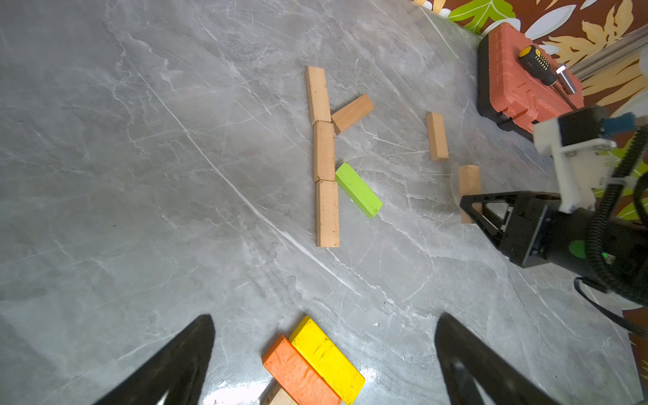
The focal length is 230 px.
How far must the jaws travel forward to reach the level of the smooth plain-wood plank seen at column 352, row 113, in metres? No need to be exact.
0.27 m
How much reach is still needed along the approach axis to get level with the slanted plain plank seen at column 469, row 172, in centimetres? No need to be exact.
24 cm
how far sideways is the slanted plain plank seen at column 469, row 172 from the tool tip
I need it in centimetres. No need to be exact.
right: 21 cm
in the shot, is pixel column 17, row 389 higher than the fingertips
no
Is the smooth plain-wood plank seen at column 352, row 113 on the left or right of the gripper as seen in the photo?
right
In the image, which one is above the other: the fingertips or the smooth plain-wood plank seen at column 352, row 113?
the smooth plain-wood plank seen at column 352, row 113
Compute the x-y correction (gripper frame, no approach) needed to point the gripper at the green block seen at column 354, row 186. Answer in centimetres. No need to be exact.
right: 4 cm, down: 3 cm
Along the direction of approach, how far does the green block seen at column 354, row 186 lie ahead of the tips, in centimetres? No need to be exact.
21 cm
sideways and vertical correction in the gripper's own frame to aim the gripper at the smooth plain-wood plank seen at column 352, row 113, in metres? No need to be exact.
right: 0.04 m, up: 0.05 m
